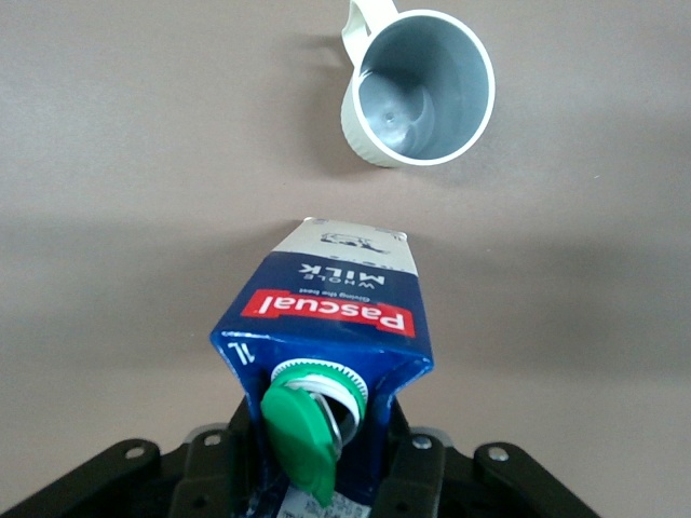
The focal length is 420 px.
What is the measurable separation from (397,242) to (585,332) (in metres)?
0.255

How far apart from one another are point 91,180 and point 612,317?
0.448 metres

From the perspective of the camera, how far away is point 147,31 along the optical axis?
0.968 feet

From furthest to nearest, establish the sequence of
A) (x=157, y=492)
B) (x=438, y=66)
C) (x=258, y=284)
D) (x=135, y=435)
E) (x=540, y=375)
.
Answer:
(x=540, y=375) > (x=135, y=435) > (x=438, y=66) > (x=258, y=284) > (x=157, y=492)

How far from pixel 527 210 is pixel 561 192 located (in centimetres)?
3.4

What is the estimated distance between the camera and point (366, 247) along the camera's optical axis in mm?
198

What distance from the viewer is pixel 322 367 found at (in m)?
0.114

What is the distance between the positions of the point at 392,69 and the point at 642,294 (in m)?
0.297

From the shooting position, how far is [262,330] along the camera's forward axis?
0.115m

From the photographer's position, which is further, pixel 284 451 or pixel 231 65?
pixel 231 65

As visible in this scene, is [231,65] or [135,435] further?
[135,435]

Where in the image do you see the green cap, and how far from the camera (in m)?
(302,437), 0.110 m

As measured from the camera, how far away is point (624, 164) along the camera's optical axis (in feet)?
1.158

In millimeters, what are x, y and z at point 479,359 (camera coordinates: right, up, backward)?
(115, -84, -366)

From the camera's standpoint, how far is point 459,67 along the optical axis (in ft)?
0.865

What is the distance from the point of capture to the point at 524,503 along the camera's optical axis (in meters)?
0.092

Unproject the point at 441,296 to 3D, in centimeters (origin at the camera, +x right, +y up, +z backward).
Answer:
(7.8, -2.7, -35.2)

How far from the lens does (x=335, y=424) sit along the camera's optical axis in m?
0.112
